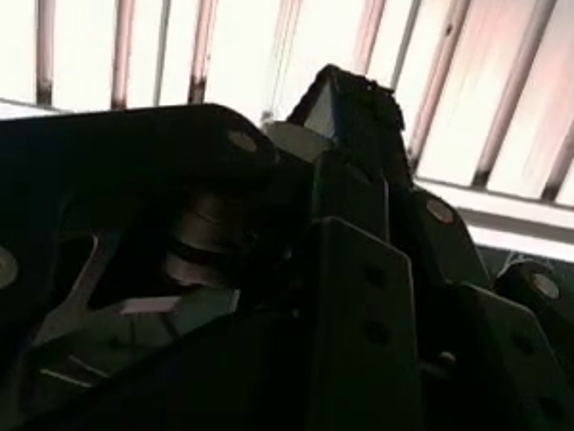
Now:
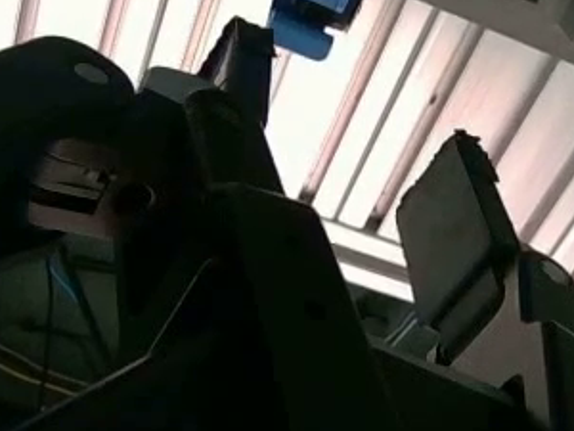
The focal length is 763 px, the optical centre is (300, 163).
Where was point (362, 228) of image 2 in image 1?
hidden
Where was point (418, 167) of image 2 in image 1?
[443, 103]
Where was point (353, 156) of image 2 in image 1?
hidden
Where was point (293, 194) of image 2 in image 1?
hidden
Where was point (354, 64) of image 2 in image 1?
[364, 5]
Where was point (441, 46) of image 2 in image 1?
out of view
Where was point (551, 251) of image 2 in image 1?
out of view
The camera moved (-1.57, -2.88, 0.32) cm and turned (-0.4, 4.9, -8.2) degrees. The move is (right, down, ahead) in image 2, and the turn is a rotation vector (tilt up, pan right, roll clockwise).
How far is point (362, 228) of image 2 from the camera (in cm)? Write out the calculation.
Same point in image 1: hidden, so can't triangulate
Estimated depth ~ 42.2 cm
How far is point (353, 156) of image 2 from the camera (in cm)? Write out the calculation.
Same point in image 1: hidden, so can't triangulate
Estimated depth ~ 39.5 cm
